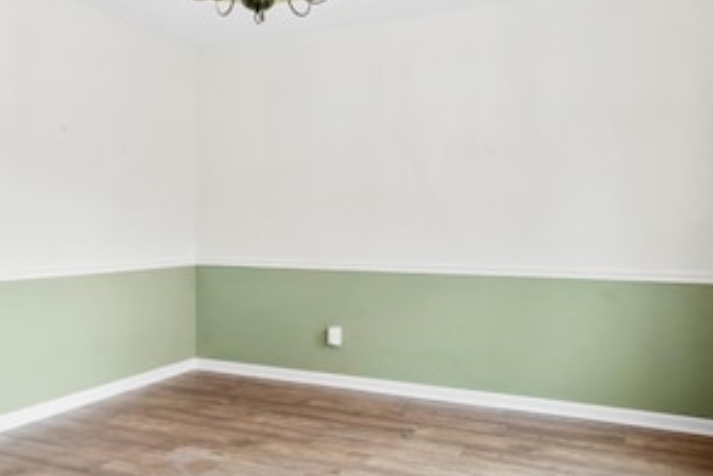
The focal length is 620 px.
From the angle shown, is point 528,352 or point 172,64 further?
point 172,64

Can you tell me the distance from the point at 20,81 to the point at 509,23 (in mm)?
3035

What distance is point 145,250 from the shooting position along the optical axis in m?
4.57

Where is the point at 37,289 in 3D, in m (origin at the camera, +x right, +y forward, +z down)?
(-1.95, 3.75, 0.31)

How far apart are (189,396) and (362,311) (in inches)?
52.8

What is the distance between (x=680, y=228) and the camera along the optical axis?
12.0ft

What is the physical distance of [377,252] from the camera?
4.46m

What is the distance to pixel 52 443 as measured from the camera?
11.0 feet

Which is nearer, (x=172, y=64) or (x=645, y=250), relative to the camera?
(x=645, y=250)

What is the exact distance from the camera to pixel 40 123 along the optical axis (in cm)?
375

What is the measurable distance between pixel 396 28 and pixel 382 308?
1970mm

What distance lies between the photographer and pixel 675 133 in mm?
3636

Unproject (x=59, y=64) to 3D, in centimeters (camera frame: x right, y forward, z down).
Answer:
(-188, 387, -110)

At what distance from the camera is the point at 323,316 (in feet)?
15.1

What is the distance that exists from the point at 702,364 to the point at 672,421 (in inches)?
14.3

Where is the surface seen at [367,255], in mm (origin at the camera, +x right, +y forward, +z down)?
(71, 4490, 121)

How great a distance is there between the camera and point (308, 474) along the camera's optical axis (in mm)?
2969

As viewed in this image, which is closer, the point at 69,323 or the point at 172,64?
the point at 69,323

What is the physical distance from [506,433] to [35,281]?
2936 millimetres

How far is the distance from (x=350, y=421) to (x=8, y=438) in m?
1.93

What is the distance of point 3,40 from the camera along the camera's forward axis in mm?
3524
